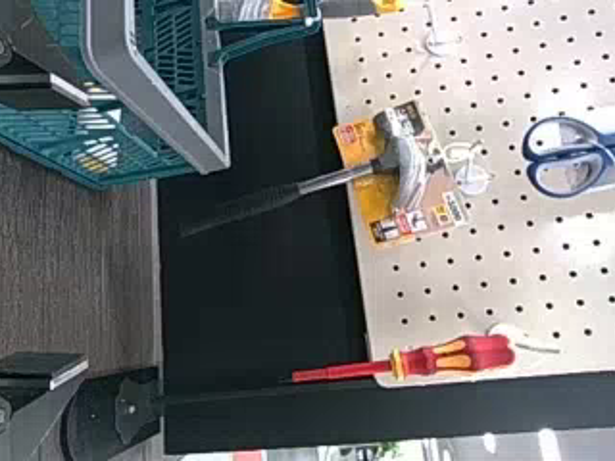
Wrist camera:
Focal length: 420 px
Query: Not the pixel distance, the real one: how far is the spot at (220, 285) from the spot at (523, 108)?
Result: It's about 41.7 centimeters.
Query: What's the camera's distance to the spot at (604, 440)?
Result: Estimated at 244.0 centimeters.
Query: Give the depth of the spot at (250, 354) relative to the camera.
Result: The depth is 50.7 centimeters.
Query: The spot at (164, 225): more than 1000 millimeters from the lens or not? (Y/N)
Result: N
